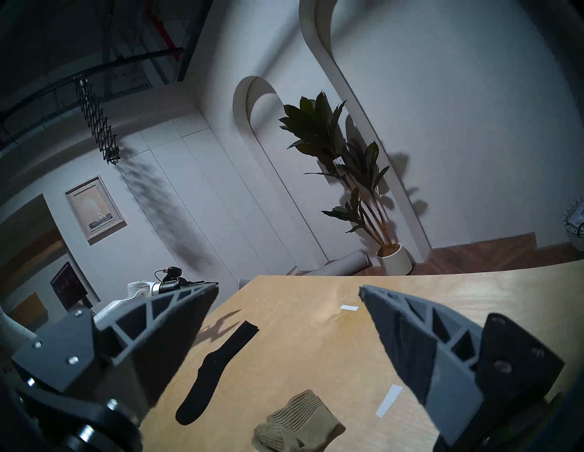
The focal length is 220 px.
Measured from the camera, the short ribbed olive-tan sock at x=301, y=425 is 24.0 cm away.
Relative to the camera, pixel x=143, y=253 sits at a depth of 208.2 cm.
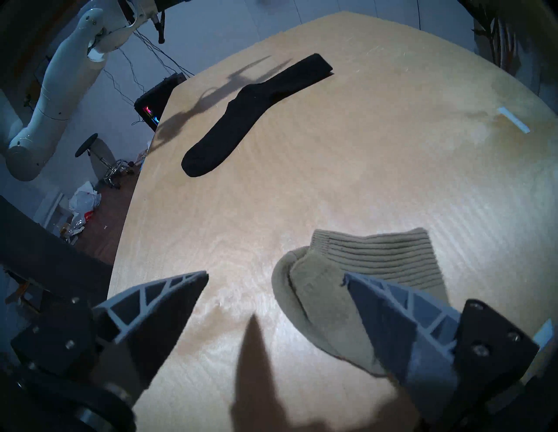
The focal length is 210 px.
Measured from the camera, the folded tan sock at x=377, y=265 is 13.3 cm away.
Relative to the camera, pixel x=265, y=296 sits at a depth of 16.0 cm.
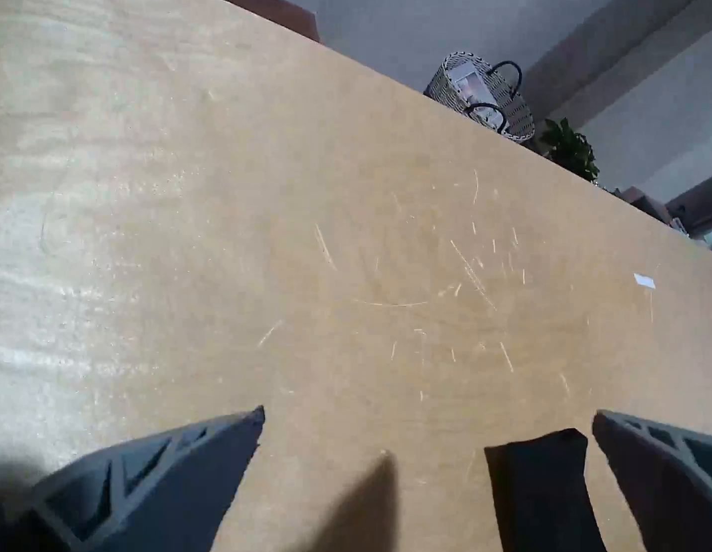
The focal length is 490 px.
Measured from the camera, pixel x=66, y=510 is 7.3 cm away.
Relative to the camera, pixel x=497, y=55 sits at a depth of 195.2 cm.
